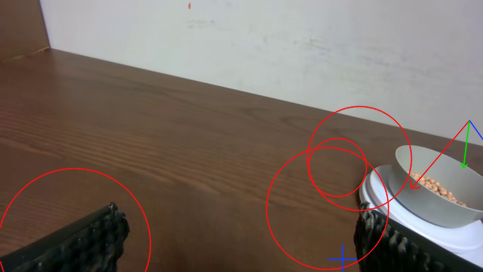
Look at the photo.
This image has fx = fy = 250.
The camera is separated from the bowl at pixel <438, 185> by 343 millimeters.
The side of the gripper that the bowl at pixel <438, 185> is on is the right.
